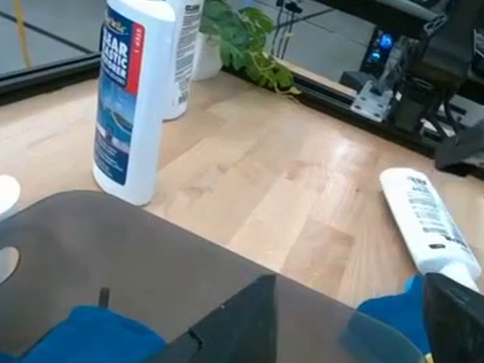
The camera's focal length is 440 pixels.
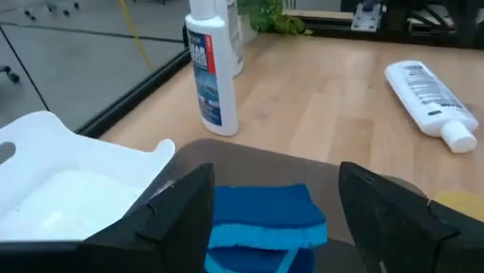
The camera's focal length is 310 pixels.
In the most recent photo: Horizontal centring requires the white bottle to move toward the left.
